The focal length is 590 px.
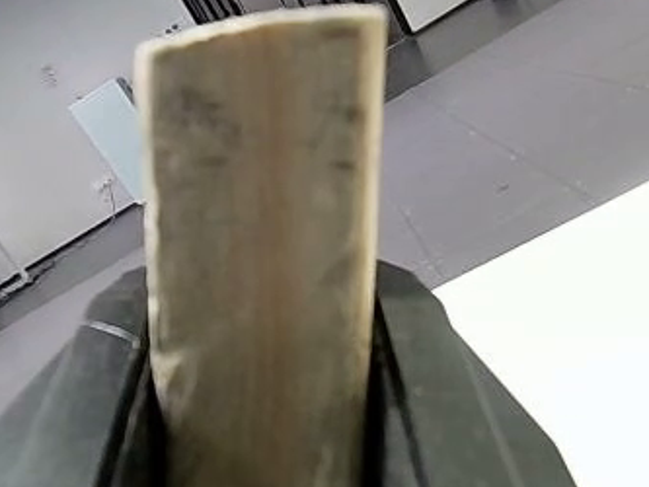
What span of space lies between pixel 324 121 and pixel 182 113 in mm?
15

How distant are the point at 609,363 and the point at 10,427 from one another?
12.30 inches

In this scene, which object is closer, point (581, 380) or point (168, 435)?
point (168, 435)

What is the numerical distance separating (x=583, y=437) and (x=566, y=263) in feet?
0.458

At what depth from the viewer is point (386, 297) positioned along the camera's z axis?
77 millimetres

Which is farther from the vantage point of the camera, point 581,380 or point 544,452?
point 581,380

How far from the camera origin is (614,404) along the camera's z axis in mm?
292

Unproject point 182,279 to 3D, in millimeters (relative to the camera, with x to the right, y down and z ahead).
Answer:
(-15, 4, 63)

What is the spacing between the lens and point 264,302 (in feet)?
0.209

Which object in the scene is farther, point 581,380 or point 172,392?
point 581,380

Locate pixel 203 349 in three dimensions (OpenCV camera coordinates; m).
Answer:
(-0.013, 0.012, 0.064)

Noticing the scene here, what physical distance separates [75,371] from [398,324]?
38mm

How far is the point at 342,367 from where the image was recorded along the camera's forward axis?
6.6cm

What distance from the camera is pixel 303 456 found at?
0.221ft

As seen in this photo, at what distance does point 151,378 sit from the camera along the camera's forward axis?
0.217ft

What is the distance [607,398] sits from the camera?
297mm

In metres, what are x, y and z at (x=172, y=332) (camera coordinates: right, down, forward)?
(-0.017, 0.010, 0.064)

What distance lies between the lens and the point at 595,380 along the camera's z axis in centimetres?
30.9

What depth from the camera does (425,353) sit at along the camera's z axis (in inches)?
2.71

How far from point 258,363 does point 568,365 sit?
0.975 feet

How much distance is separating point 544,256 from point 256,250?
15.11 inches
